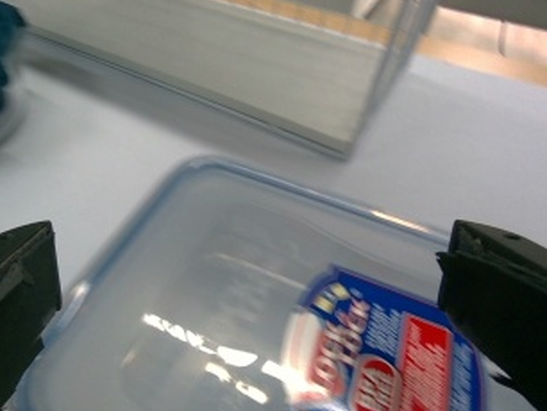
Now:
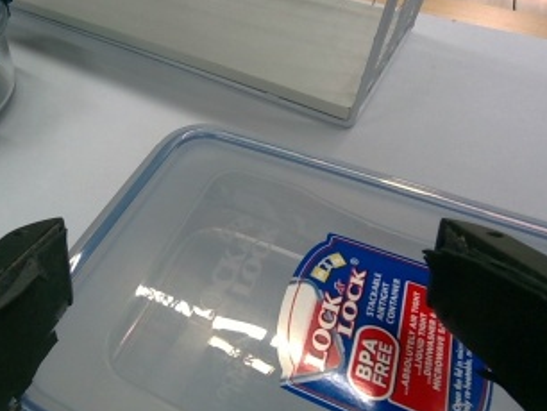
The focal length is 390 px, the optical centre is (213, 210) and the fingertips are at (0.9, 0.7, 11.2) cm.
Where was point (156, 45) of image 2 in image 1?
[163, 74]
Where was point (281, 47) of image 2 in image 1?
[283, 80]
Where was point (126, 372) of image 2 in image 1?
[134, 394]
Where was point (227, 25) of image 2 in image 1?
[232, 58]
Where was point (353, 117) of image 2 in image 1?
[350, 150]
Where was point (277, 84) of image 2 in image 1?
[278, 116]
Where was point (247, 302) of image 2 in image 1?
[254, 330]
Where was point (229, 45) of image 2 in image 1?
[234, 77]
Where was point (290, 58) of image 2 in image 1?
[291, 91]
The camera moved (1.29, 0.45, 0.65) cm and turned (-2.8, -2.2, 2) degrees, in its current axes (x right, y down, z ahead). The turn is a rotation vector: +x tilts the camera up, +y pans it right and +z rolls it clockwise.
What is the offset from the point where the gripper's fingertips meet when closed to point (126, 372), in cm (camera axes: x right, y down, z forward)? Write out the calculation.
Same point in image 1: (134, 394)
Lens distortion: small
With the camera's turn undone = (134, 394) rotated by (2.8, 2.2, -2) degrees = (157, 372)
Parallax in x = 157 - 126 = 31 px
Pixels from centre = 157 - 213 = -56 px
Depth = (focal length * move right - pixels from centre * move ahead) / parallax = (390 * 1.29 - (-56) * 0.65) / 31 = (503.1 - (-36.4)) / 31 = 539.5 / 31 = 17.4 cm
Right of the camera = (x - centre x) * depth / focal length = (126 - 213) * 17.4 / 390 = -3.9 cm
Down from the camera = (y - centre y) * depth / focal length = (372 - 210) * 17.4 / 390 = 7.2 cm
Offset = (right, down, depth) - fingertips = (-3.9, 7.2, 17.4) - (0.9, 0.7, 11.2) = (-4.8, 6.5, 6.2) cm
Between the fingers? no
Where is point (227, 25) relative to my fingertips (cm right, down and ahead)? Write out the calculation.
Same point in image 1: (232, 58)
Lens distortion: small
With the camera's turn undone = (232, 58) rotated by (2.8, 2.2, -2) degrees = (242, 34)
Parallax in x = 242 - 227 = 15 px
Pixels from centre = 242 - 213 = 29 px
Depth = (focal length * move right - pixels from centre * move ahead) / parallax = (390 * 1.29 - 29 * 0.65) / 15 = (503.1 - 18.85) / 15 = 484.25 / 15 = 32.3 cm
Right of the camera = (x - centre x) * depth / focal length = (227 - 213) * 32.3 / 390 = 1.2 cm
Down from the camera = (y - centre y) * depth / focal length = (25 - 210) * 32.3 / 390 = -15.3 cm
Offset = (right, down, depth) - fingertips = (1.2, -15.3, 32.3) - (0.9, 0.7, 11.2) = (0.3, -16.0, 21.1) cm
Between the fingers? no
